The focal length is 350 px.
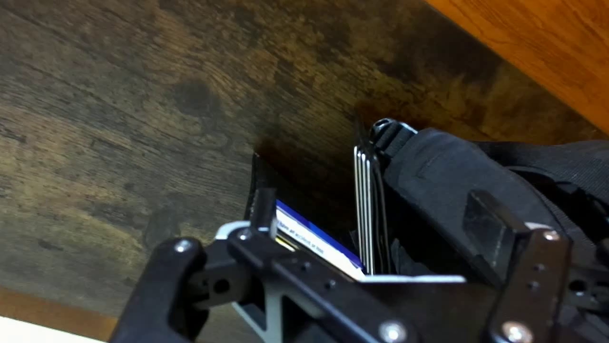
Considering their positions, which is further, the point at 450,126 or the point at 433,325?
the point at 450,126

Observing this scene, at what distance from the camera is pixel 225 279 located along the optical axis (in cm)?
11.4

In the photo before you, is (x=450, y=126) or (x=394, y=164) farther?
(x=450, y=126)

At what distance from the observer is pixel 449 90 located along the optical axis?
0.842ft

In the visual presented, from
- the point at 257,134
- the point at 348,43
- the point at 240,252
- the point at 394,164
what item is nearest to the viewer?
the point at 240,252

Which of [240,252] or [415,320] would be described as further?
[240,252]

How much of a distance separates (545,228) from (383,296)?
0.077 metres

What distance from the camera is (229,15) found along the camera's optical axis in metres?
0.219

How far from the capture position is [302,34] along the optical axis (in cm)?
22.9

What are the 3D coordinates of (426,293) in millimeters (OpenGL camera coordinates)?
(31, -32, -91)

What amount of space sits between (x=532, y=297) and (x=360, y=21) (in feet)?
0.647

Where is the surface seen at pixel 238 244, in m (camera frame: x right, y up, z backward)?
(-0.022, -0.023, -0.110)

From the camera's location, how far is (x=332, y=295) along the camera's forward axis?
8.1cm

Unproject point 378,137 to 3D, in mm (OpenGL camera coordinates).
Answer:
(47, 23, -231)

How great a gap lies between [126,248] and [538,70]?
348mm

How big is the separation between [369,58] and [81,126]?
20.3 cm

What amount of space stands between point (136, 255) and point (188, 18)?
19.4 cm

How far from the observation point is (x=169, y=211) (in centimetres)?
27.7

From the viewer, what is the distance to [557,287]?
0.085 metres

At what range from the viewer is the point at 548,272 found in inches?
3.55

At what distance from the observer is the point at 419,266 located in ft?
0.713

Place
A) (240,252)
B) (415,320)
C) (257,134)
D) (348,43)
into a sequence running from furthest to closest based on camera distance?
(257,134), (348,43), (240,252), (415,320)

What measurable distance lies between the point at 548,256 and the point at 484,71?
0.630 ft
